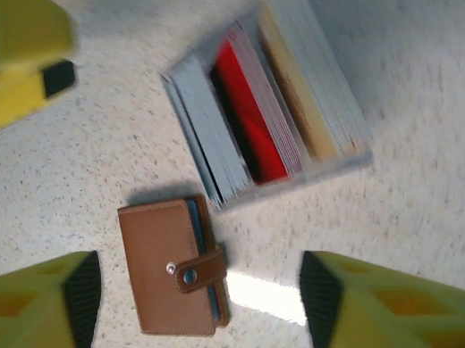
How far is the card holder near x=161, y=228 displaced sideways from the gripper fingers? Left by 2.9 cm.
What's the range from the camera to the card holder near x=161, y=228? ~27.3 cm.
